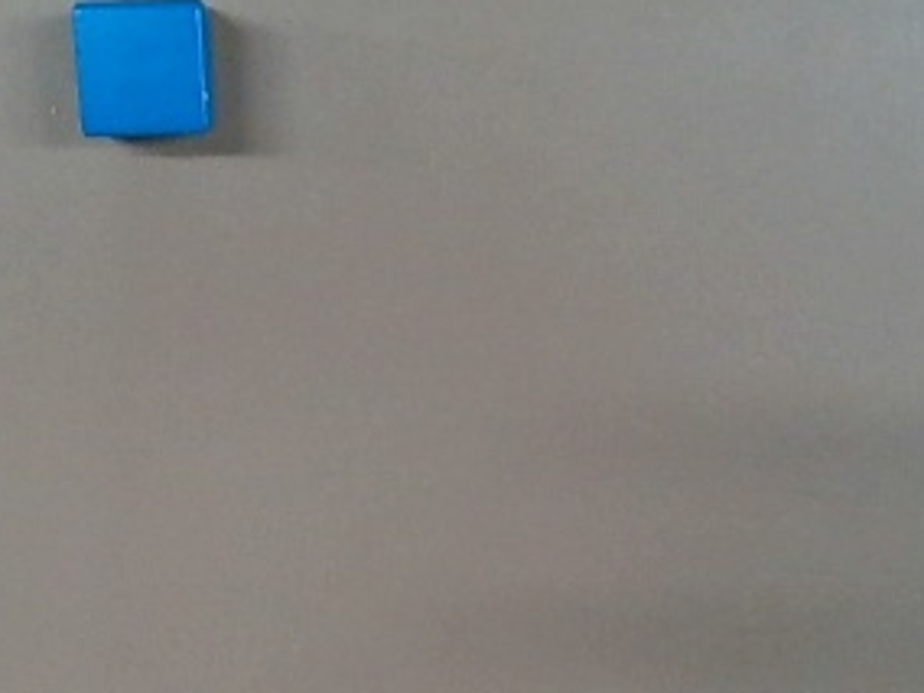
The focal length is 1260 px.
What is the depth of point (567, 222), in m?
0.55
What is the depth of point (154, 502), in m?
0.59
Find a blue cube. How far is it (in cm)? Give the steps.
Position in the image: (141, 50)
Edge pixels: (143, 1), (143, 138)
Span in the image = 138 - 1 = 137 px
Physical span ≈ 5.0 cm
Distance from the camera = focal length * physical span / span in the image = 1260 * 5.0 / 137 = 46.0 cm
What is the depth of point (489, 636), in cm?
61.5
